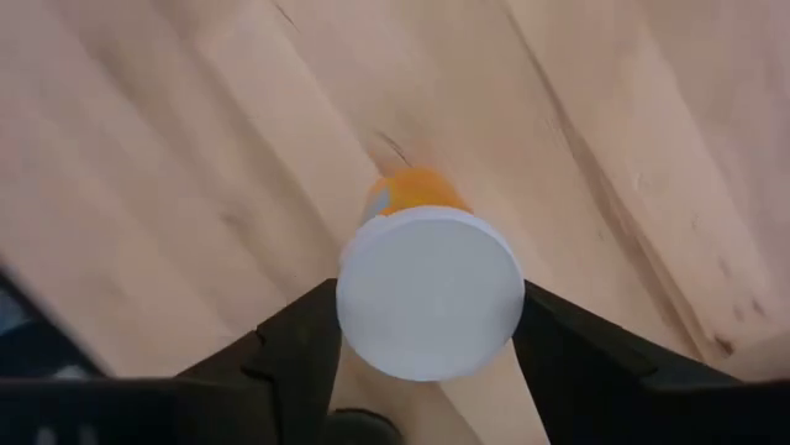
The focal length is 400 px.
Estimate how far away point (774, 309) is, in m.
0.209
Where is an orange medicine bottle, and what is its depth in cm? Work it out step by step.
Location: (430, 291)
Endpoints: (361, 225), (490, 358)
Span in the image = √((490 - 361)² + (358 - 225)²) = 185 px
True span ≈ 4.5 cm
Depth = focal length × true span / span in the image = 400 × 4.5 / 185 = 9.7 cm
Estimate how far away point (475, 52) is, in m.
0.186
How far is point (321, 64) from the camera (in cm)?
19.5
